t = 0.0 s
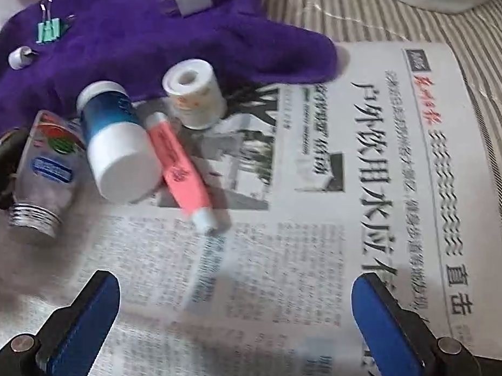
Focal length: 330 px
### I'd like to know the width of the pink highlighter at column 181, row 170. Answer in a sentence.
The estimated width of the pink highlighter at column 181, row 170 is 0.018 metres.

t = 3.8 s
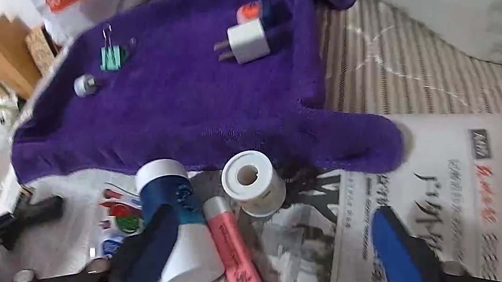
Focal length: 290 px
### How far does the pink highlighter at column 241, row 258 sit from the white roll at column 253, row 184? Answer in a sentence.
The white roll at column 253, row 184 and the pink highlighter at column 241, row 258 sit about 0.041 metres from each other.

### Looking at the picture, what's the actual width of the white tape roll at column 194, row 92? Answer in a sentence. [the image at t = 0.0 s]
The white tape roll at column 194, row 92 measures 0.028 metres across.

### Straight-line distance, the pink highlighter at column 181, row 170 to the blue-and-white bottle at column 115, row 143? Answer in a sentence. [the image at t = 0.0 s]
The distance from the pink highlighter at column 181, row 170 to the blue-and-white bottle at column 115, row 143 is 0.036 metres.

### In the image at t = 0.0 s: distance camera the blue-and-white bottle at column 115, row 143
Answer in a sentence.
The z-distance from the camera to the blue-and-white bottle at column 115, row 143 is 0.156 metres.

